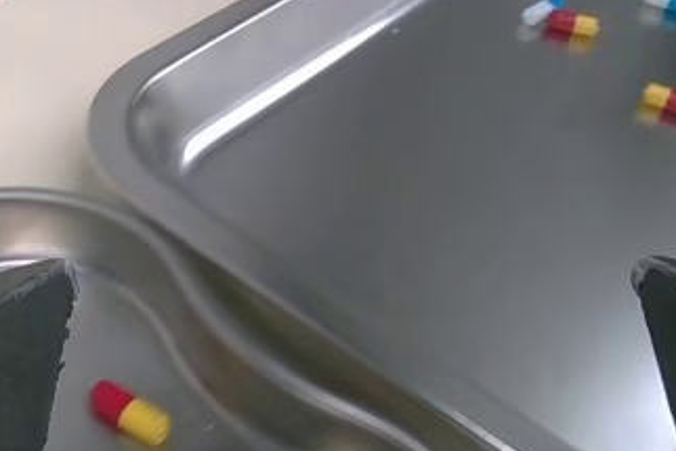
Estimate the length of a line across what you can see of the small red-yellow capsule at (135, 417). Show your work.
Real size ≈ 2.0 cm
Edge pixels: (92, 393), (169, 436)
Size in the image = √((169 − 92)² + (436 − 393)²) = 88 px
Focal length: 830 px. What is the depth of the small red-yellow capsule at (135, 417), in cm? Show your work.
Depth = focal length × real size / size in the image = 830 × 2.0 / 88 = 18.9 cm
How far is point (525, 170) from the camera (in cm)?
26.2
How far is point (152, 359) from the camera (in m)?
0.198
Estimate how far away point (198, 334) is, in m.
0.192
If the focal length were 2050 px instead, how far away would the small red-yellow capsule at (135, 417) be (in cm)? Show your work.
Depth = focal length × real size / size in the image = 2050 × 2.0 / 88 = 46.6 cm
